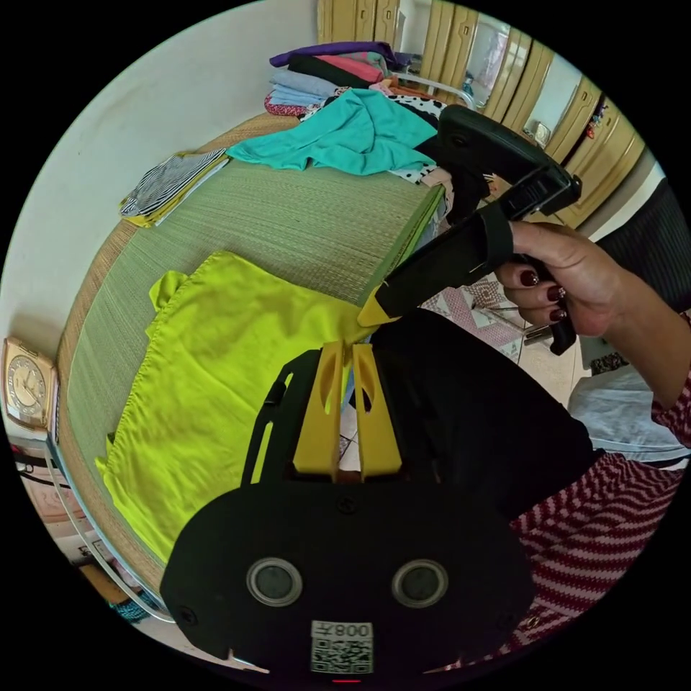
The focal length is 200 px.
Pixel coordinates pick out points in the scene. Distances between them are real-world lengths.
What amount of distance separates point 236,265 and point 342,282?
7.64 inches

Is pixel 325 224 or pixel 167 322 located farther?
pixel 325 224

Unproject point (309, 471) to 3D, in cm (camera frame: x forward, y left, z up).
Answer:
(6.1, 1.3, -4.1)

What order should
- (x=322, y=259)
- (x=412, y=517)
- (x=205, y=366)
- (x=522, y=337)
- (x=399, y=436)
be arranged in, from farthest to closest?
(x=522, y=337), (x=322, y=259), (x=205, y=366), (x=399, y=436), (x=412, y=517)

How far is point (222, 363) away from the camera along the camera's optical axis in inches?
10.41

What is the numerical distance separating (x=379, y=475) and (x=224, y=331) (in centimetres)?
30.3

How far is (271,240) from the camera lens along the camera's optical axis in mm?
344

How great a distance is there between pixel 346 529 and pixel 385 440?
0.116 ft

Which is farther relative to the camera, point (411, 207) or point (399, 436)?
point (411, 207)

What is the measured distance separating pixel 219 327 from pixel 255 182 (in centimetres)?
43.9

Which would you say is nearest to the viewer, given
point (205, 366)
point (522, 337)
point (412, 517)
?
point (412, 517)

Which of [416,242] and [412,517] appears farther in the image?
[416,242]

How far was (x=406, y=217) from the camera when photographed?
0.346m

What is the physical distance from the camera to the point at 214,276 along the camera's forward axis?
0.298 m

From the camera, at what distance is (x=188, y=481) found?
215 mm

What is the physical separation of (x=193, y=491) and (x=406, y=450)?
0.349 meters

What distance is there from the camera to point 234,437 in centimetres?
24.5

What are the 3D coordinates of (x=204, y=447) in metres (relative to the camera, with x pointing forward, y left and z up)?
(0.237, 0.215, -0.143)

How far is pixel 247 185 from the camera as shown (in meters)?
0.393

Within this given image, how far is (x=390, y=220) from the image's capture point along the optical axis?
0.344 meters

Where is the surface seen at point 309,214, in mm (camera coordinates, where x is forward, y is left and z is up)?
(360, 79, 285)

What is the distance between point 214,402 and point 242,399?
4.9 cm

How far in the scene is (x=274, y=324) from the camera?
0.276m
